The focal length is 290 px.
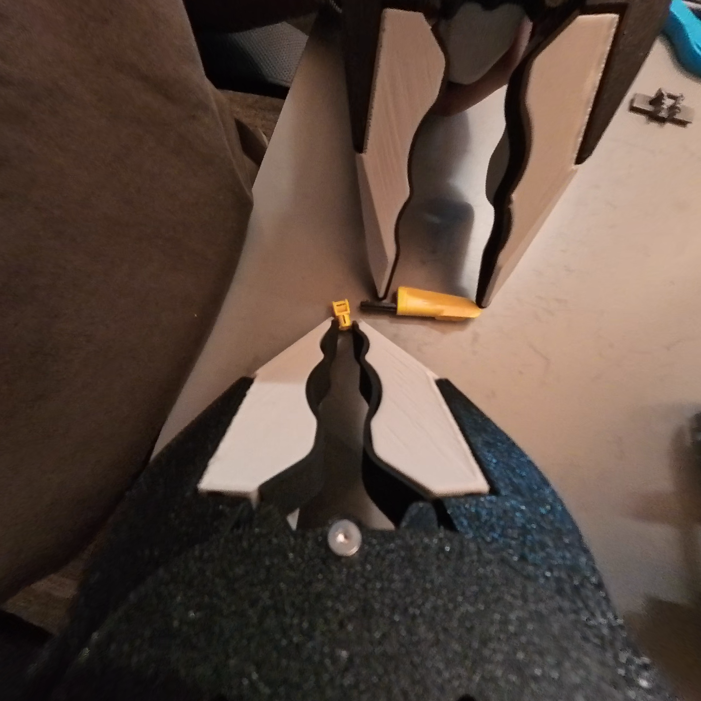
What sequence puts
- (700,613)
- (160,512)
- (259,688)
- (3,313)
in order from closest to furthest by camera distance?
(259,688)
(160,512)
(3,313)
(700,613)

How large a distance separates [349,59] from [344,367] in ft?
0.398

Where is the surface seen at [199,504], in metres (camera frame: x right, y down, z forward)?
(-0.031, 0.032, 0.061)

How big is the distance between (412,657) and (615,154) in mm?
269

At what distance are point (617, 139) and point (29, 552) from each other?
1.188 feet

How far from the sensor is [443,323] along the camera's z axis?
0.158m

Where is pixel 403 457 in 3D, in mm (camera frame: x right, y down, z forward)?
(13, 26, 71)

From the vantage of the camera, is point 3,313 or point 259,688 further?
point 3,313

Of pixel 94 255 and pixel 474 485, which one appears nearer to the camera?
pixel 474 485

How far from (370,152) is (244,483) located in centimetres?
12.3

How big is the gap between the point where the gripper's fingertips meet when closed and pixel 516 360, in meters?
0.089

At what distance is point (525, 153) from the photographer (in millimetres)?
112

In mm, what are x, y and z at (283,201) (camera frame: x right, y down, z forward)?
(-40, -88, 173)

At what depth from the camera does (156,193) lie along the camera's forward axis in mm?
117

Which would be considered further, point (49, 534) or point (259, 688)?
point (49, 534)

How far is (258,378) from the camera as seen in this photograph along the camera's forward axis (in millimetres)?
95

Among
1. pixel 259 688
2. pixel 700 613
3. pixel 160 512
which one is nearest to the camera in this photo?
pixel 259 688

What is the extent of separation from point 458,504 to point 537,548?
0.048ft

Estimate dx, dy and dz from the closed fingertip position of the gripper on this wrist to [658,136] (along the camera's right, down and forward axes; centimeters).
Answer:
(19.6, -12.1, 3.4)

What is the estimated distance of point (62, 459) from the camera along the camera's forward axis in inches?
4.26

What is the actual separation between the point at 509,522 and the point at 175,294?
0.464 feet

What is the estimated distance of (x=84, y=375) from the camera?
0.109 m

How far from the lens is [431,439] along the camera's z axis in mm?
75

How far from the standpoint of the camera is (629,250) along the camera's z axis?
0.169 meters

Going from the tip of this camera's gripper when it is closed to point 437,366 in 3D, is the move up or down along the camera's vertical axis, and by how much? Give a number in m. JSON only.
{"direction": "down", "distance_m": 0.023}

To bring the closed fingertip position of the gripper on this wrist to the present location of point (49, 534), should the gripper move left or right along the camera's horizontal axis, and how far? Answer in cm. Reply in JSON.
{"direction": "left", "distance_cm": 11.4}

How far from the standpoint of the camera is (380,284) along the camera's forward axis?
149mm
